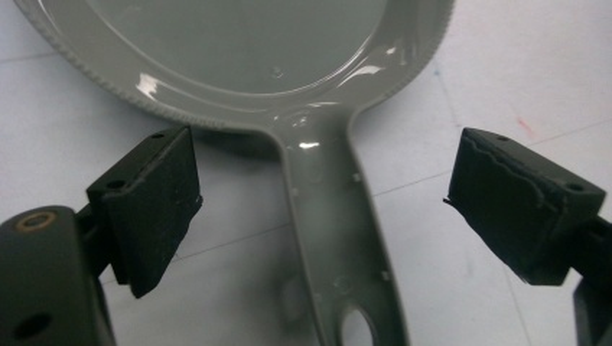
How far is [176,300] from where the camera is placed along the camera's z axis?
0.391 feet

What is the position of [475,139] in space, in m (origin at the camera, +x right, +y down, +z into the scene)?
(0.048, -0.010, 0.088)

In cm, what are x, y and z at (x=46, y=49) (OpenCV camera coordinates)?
(-10.1, -4.8, 12.1)

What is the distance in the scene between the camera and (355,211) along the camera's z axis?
0.090 metres

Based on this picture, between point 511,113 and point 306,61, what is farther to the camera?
point 511,113

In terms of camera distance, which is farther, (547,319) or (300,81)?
(547,319)

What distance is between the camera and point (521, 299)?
150mm

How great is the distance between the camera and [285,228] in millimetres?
132

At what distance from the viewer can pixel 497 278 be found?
0.149 meters

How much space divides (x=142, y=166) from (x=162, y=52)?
5.9 centimetres

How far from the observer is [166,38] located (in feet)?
0.372

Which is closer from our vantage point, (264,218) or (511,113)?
(264,218)

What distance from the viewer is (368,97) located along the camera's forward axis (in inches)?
4.63

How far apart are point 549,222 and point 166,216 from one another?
89 millimetres

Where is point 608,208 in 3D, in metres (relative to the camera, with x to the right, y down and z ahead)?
(0.163, 0.019, 0.168)

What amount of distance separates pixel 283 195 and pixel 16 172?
0.099m

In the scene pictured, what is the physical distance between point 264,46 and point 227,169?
0.052 meters

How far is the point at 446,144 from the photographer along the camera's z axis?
6.05 inches

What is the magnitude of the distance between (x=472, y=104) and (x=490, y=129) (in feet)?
0.051

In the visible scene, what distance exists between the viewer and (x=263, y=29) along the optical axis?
12.8 centimetres

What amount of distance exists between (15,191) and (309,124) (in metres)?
0.109
